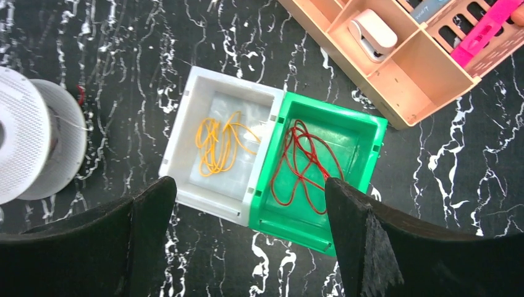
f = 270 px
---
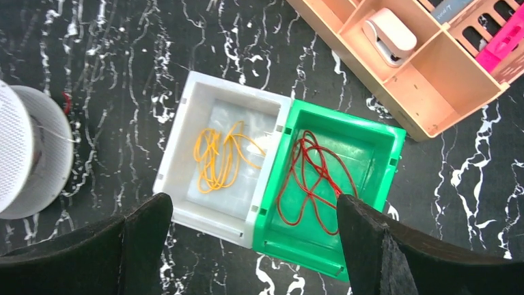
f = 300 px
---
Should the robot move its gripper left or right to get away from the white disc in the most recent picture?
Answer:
right
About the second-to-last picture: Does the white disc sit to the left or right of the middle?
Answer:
left
